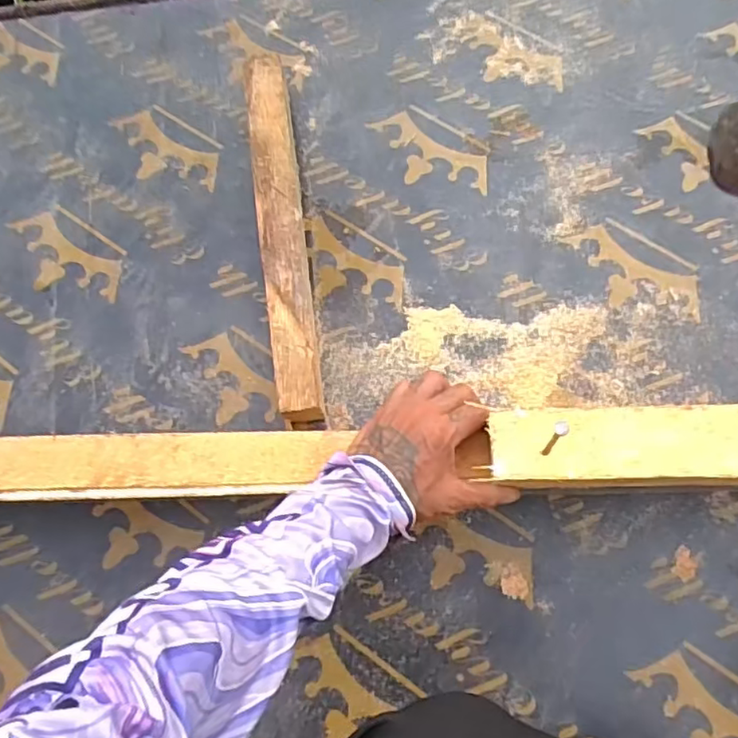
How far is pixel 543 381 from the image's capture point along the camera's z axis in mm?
659

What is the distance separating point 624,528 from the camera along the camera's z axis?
2.000ft

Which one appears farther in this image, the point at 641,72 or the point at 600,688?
the point at 641,72

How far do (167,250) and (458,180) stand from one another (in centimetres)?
35.7

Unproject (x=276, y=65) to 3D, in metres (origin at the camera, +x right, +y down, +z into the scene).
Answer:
(-0.111, -0.362, 0.733)

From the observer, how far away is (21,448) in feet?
1.616

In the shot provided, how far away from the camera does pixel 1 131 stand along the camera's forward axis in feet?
2.606

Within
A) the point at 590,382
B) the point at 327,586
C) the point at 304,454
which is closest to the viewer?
the point at 327,586

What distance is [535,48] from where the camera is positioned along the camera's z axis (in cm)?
80.0

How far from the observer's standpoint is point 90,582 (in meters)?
0.607

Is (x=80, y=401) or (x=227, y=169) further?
(x=227, y=169)

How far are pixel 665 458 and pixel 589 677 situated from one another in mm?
267

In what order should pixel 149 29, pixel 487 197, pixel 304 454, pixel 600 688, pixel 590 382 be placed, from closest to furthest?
pixel 304 454, pixel 600 688, pixel 590 382, pixel 487 197, pixel 149 29

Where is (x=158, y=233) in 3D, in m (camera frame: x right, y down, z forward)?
(-0.251, -0.161, 0.734)

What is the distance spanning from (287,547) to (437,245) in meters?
0.447

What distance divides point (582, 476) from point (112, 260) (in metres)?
0.575

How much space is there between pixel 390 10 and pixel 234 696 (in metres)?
0.836

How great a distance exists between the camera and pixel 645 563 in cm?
59.6

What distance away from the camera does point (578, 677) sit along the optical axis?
573mm

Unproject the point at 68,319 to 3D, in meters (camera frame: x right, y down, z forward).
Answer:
(-0.343, -0.056, 0.703)

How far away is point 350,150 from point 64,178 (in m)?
0.360

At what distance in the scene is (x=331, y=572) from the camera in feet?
1.215

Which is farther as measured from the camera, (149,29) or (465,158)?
(149,29)
